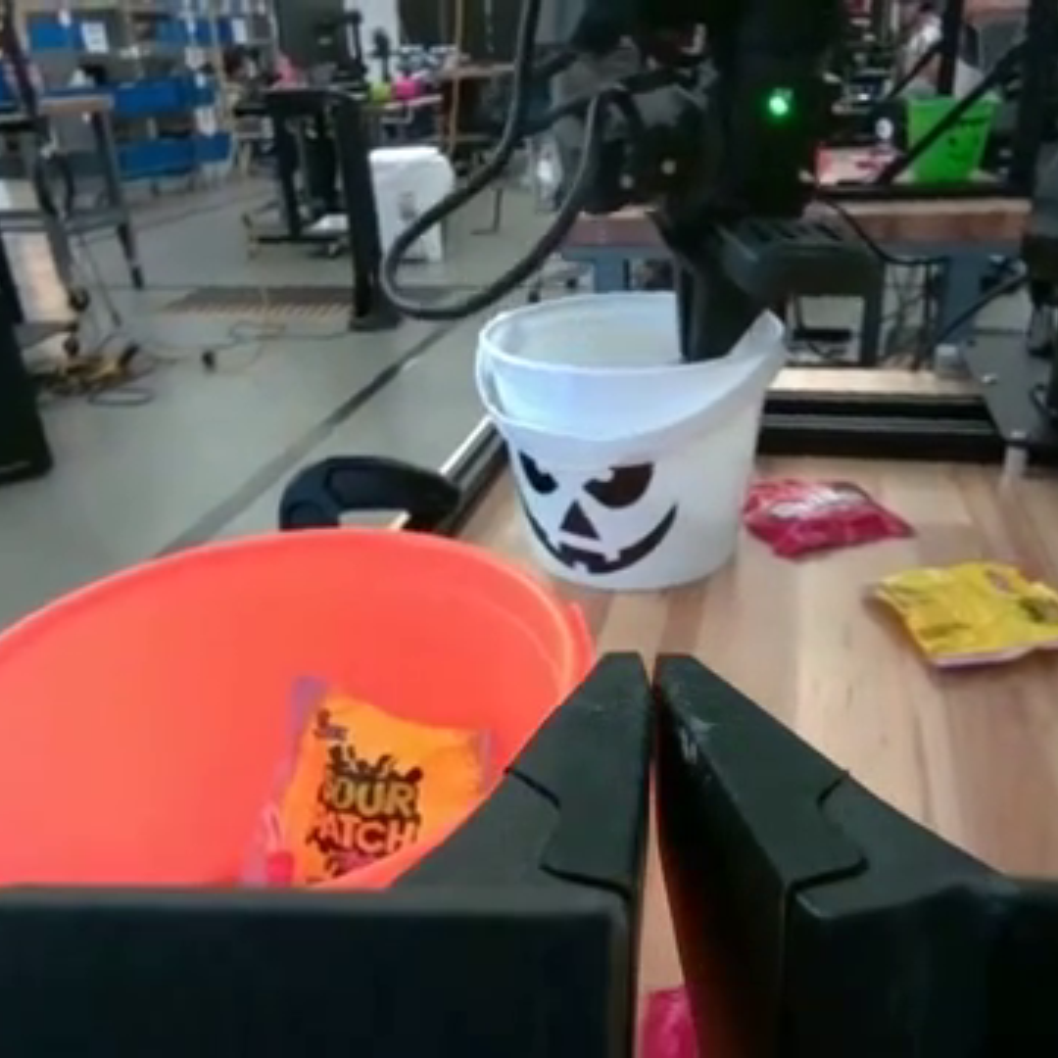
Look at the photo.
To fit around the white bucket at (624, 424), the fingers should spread 4.6 in.
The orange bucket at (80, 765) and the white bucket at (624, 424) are 10.0 in apart.
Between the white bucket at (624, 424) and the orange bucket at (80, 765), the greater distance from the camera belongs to the white bucket.
